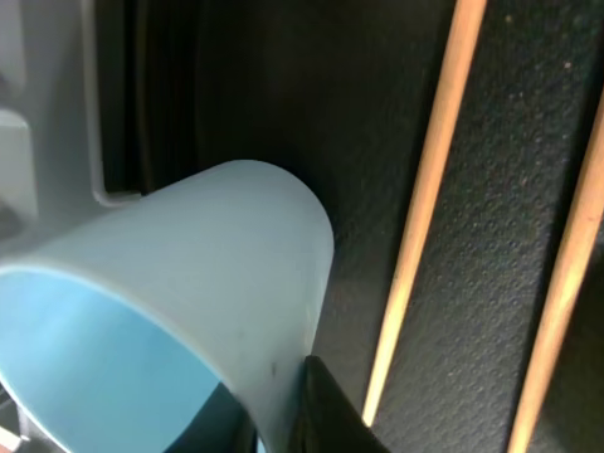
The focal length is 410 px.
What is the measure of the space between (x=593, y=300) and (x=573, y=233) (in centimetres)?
2.4

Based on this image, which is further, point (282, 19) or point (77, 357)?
point (282, 19)

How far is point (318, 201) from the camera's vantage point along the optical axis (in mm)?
147

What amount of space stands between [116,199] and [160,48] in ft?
0.19

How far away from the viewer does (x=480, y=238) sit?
13.5 cm

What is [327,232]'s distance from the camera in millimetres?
142

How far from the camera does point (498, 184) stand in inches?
5.09

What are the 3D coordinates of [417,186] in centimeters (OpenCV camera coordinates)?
(3.7, -1.3, 13.6)

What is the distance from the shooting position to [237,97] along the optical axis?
150mm

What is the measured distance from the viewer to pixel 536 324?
0.448 ft

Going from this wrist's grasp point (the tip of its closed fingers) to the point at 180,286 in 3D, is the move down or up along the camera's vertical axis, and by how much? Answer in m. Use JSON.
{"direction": "up", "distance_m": 0.024}

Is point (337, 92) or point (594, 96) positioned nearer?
point (594, 96)

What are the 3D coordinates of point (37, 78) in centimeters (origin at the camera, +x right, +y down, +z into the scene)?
(-7.7, -4.3, 11.3)

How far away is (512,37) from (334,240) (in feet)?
0.27

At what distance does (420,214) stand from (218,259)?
79 mm

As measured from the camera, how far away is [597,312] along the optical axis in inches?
5.11

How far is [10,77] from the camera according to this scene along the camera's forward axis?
10.8 cm

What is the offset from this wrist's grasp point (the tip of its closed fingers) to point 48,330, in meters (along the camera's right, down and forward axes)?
(-0.061, -0.007, 0.009)

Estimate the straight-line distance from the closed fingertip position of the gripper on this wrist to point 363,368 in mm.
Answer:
78

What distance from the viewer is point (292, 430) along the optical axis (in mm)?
80

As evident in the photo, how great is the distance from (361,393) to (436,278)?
0.193 feet

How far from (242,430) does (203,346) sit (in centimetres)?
1.5

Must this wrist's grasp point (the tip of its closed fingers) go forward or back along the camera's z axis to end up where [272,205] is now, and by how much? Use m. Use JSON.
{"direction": "forward", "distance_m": 0.020}

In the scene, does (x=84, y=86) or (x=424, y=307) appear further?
(x=424, y=307)

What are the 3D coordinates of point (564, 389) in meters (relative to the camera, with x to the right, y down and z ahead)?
(0.087, 0.054, 0.140)
